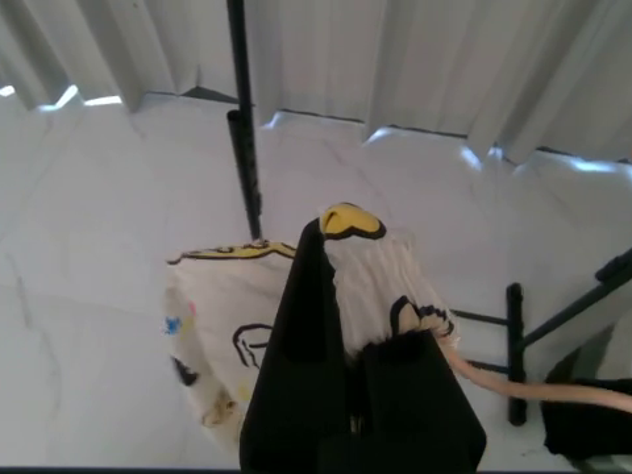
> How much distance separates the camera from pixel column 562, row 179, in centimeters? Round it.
Approximately 156 cm.
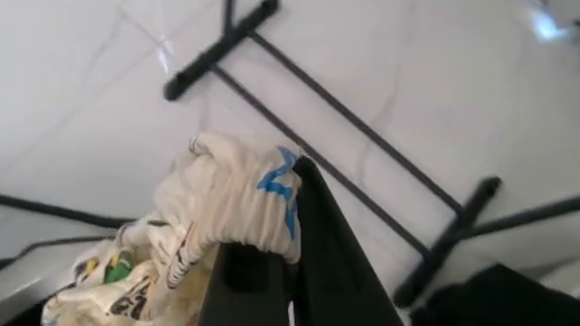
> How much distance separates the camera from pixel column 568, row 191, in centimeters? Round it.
Approximately 115 cm.
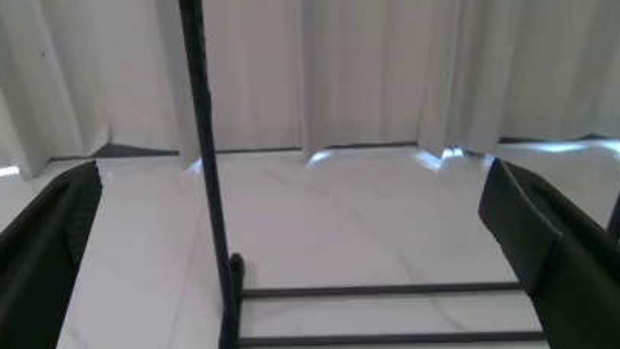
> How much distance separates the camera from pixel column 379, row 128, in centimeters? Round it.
Approximately 172 cm.
